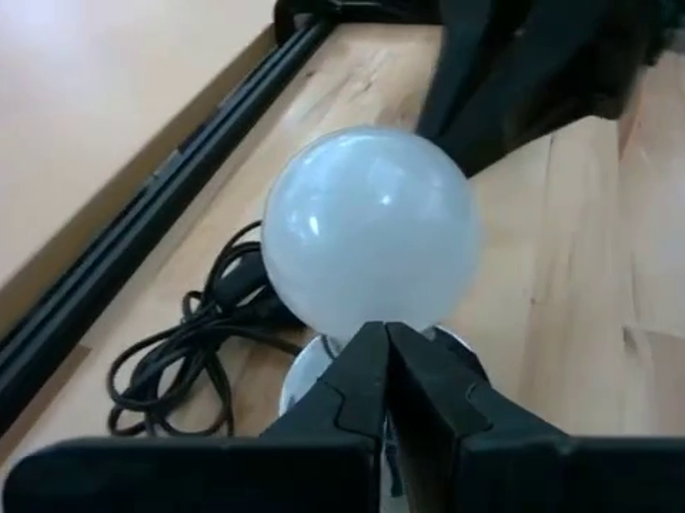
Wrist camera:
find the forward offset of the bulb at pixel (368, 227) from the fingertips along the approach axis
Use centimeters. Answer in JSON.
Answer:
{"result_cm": 1.3}
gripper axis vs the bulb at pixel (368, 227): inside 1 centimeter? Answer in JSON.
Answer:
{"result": false}
